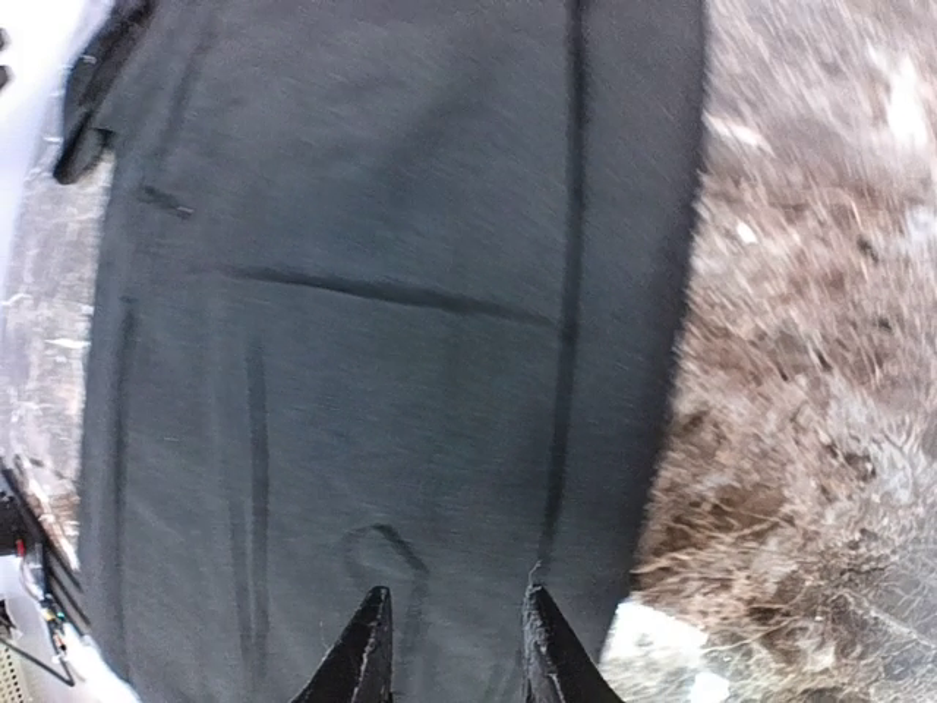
Prompt: Quick one: fingertip distance to the black cloth at (396, 245)? Give it in cm.
Response: about 11.2 cm

